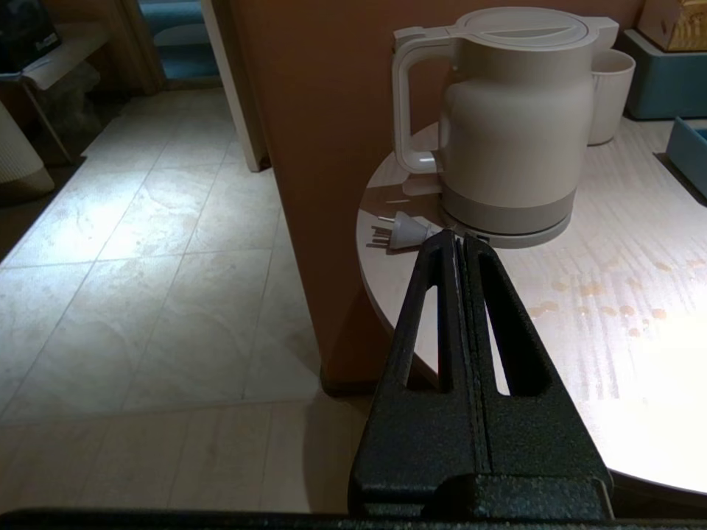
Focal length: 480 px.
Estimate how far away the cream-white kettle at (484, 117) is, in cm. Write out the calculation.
True size ≈ 17.6 cm
Edge pixels: (393, 108), (589, 129)
Apparent size = √((589 − 393)² + (129 − 108)²) = 197 px
Distance = focal length × true size / apparent size = 480 × 17.6 / 197 = 42.9 cm
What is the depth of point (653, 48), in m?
0.63
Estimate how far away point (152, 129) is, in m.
2.26
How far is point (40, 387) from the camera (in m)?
1.25
